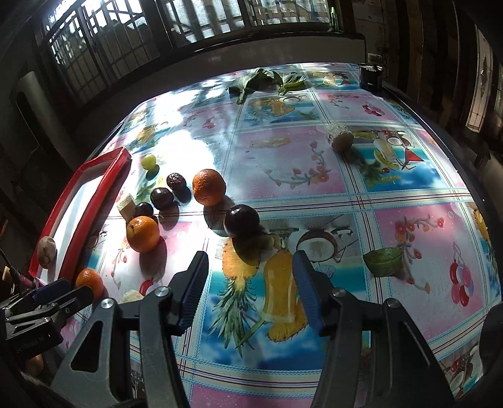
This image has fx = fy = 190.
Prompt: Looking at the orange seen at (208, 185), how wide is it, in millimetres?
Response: 32

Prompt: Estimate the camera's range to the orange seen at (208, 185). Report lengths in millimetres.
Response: 174

